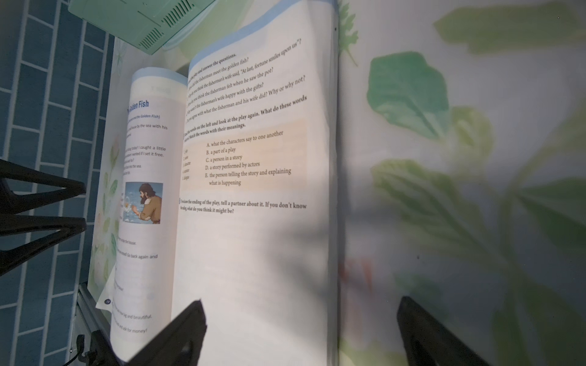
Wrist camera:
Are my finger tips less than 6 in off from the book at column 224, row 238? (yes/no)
Yes

